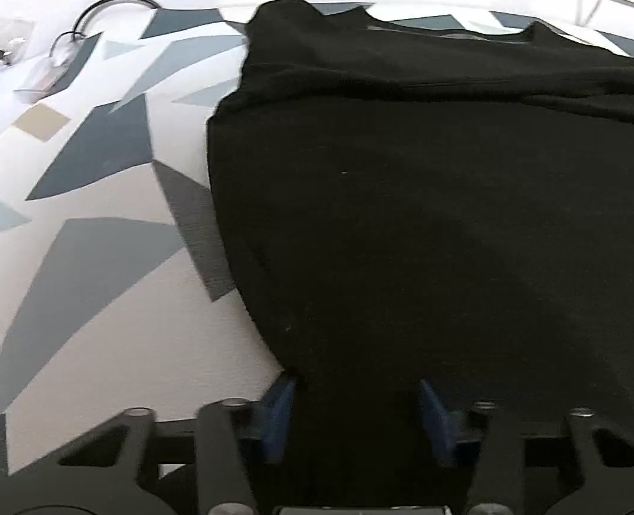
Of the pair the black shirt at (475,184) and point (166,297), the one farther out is the black shirt at (475,184).
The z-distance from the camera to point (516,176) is 249 mm.
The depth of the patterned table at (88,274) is 221 mm.
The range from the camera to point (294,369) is 162 mm.
